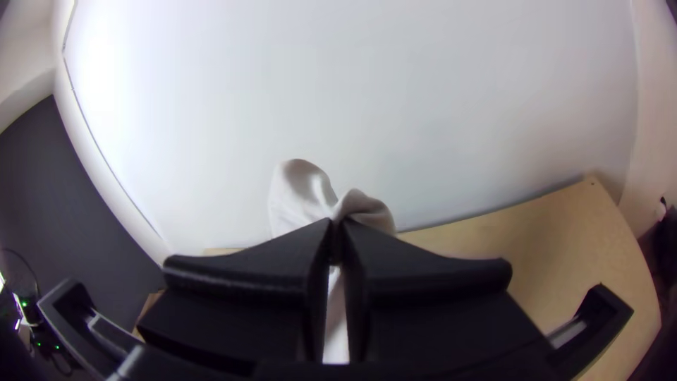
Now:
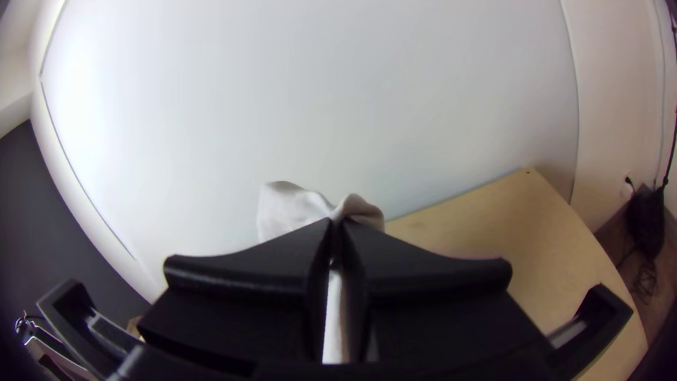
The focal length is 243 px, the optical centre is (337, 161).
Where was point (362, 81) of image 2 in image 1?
[446, 63]
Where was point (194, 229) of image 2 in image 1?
[229, 215]
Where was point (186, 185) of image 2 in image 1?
[222, 168]
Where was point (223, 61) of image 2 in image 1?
[277, 25]
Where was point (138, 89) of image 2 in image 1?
[169, 58]
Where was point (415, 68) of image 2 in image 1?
[502, 55]
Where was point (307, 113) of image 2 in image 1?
[378, 94]
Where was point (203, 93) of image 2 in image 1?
[249, 62]
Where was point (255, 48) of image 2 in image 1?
[318, 12]
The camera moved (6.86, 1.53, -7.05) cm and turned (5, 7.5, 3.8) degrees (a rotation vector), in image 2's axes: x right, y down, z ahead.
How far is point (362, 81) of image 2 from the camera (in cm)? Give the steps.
Same point in image 1: (446, 63)
Lens distortion: too large to triangulate
Depth ≈ 43.6 cm
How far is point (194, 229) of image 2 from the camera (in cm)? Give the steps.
Same point in image 1: (229, 215)
Lens distortion: too large to triangulate
Depth ≈ 63.3 cm
